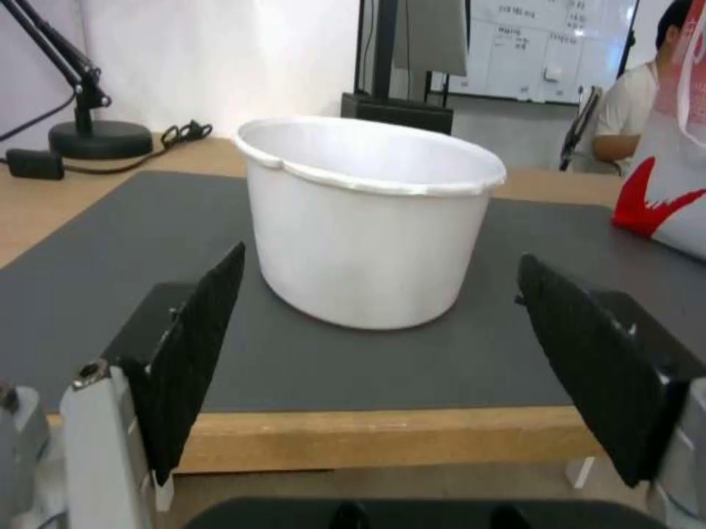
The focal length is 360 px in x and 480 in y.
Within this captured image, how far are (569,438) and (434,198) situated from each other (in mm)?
143

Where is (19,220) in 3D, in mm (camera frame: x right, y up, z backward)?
(-331, 32, -349)

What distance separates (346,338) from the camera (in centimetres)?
25.8

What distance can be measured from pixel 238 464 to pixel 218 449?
0.01m

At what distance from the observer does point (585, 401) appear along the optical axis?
9.1cm

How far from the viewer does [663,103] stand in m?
0.47

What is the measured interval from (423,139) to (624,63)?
3462 millimetres

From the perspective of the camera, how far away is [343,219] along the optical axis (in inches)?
8.82

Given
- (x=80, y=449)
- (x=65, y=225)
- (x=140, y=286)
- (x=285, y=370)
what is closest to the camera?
(x=80, y=449)

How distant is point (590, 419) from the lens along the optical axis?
90 mm

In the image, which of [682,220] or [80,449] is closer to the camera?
[80,449]

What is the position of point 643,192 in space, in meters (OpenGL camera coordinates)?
(0.414, 0.076, -0.504)

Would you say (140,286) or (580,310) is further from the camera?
(140,286)

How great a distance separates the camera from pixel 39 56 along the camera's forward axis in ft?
2.09

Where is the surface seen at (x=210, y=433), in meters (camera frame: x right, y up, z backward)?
(-0.078, -0.070, -0.193)

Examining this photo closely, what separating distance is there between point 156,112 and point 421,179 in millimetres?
612

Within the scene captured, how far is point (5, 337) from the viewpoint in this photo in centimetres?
21.6

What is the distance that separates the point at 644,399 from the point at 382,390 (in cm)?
16.0

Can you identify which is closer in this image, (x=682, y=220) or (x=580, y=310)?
(x=580, y=310)

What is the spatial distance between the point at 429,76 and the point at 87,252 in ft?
8.19

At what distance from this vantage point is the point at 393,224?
224 mm

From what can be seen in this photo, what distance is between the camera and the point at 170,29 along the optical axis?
27.16 inches

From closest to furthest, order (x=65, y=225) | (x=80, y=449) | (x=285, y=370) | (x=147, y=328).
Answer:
(x=80, y=449)
(x=147, y=328)
(x=285, y=370)
(x=65, y=225)
